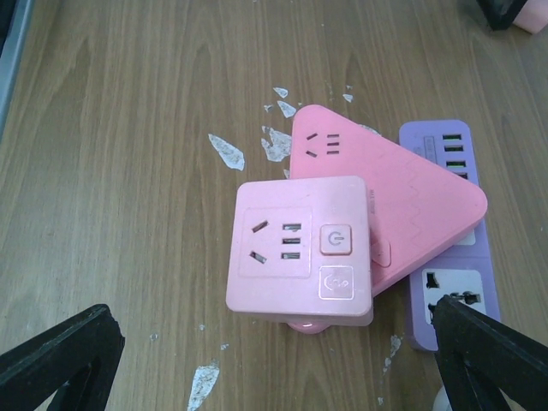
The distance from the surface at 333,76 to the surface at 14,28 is 25.4 centimeters.
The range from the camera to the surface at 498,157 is 29.4 centimeters.
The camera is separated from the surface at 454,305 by 8.7 centimeters.
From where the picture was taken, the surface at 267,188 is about 15.3 centimeters away.
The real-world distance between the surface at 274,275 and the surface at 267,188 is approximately 4.0 centimeters.
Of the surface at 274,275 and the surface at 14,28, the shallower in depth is the surface at 274,275.
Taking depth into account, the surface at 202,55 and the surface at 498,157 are 27.2 centimeters apart.
